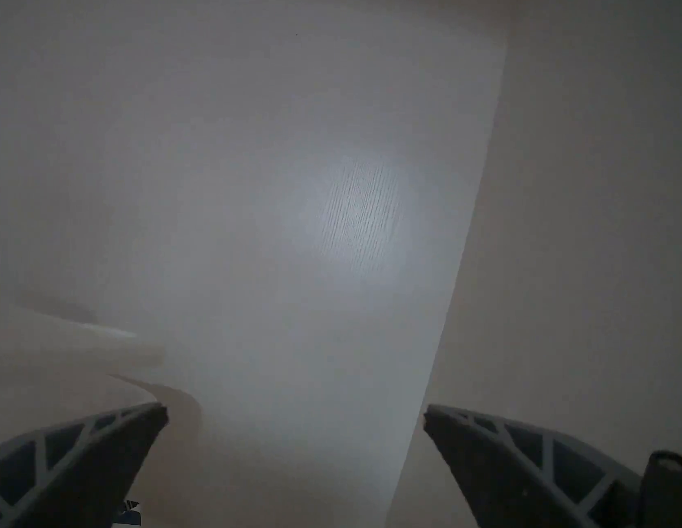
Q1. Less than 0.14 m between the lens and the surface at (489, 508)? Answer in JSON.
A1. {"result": true}

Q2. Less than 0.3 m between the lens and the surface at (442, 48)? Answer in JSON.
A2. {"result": false}

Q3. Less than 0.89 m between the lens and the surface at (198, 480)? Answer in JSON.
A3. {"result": true}

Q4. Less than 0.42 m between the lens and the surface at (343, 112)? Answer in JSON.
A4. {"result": false}

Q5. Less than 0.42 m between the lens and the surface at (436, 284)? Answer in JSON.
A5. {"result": false}

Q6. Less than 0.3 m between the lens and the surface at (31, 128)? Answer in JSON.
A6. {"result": false}

